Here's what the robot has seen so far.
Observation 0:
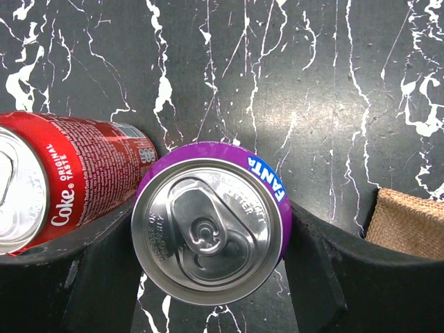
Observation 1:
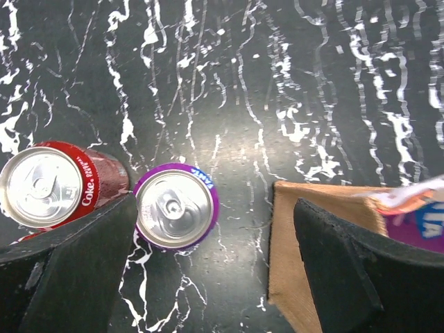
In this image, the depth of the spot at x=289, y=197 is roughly 0.28 m.
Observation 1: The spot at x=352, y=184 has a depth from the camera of 0.32 m.
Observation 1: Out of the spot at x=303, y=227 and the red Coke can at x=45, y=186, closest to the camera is the spot at x=303, y=227.
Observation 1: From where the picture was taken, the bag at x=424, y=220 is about 0.24 m away.
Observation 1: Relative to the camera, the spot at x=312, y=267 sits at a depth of 0.12 m.
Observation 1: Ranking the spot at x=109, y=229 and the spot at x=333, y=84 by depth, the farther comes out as the spot at x=333, y=84.
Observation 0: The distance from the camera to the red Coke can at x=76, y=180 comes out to 0.11 m.
